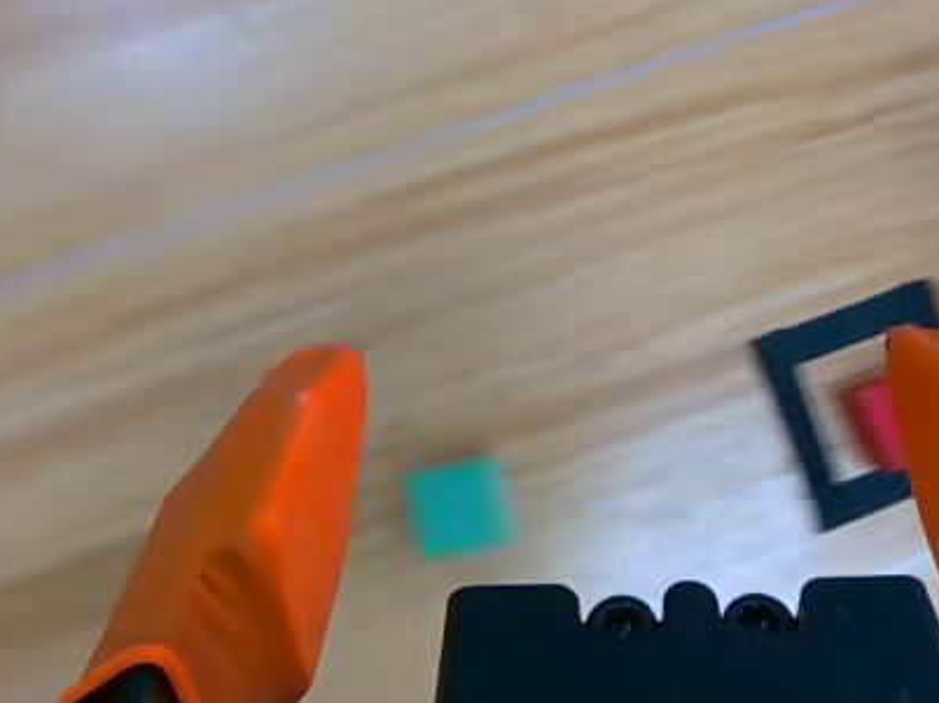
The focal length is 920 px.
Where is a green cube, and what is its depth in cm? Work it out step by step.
Location: (461, 505)
Edge pixels: (449, 464), (467, 555)
Apparent span = √((467 - 449)² + (555 - 464)²) = 93 px
Real span ≈ 4.2 cm
Depth = focal length × real span / apparent span = 920 × 4.2 / 93 = 41.5 cm
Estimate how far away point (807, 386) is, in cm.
46.9
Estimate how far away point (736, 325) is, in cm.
47.2
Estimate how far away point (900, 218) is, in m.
0.480
